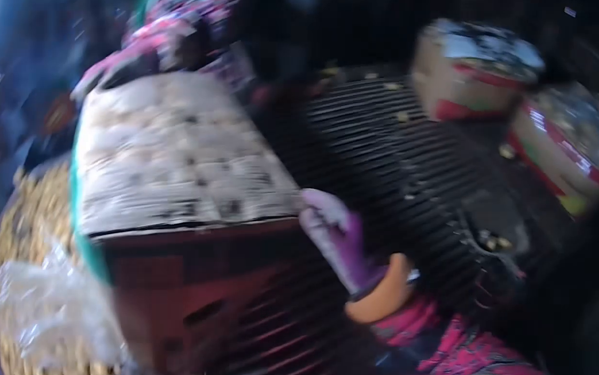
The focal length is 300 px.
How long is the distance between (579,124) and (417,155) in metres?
0.561

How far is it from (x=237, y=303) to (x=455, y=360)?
0.278m

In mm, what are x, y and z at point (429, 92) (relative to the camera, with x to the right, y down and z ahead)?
(427, -330, 901)

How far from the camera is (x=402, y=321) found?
31.0 cm

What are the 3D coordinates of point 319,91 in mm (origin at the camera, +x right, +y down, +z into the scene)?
(62, -343, 1028)

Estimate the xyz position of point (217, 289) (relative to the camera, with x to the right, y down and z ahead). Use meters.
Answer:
(-0.097, 0.112, 0.315)

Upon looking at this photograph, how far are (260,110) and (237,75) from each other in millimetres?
147

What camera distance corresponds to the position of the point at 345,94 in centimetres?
102.4

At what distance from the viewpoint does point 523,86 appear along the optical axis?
0.718 meters

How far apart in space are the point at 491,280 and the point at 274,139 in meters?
0.741

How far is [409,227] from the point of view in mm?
703

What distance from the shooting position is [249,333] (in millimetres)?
538

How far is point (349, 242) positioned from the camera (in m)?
0.326

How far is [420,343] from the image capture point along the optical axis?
315 mm

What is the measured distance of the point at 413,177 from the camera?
816 mm

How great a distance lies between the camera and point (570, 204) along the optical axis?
68.5cm

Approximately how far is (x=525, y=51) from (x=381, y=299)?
1.031 m
